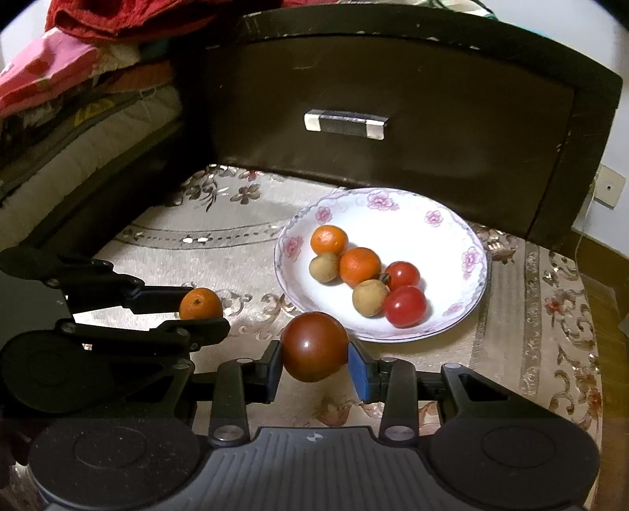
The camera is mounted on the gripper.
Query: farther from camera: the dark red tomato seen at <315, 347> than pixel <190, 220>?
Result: no
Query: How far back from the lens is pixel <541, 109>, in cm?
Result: 17 cm
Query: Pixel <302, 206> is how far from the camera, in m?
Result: 0.34 m
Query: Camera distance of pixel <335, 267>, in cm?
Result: 24 cm
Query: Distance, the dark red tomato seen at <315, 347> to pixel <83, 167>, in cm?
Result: 38 cm
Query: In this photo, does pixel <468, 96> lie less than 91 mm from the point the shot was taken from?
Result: no
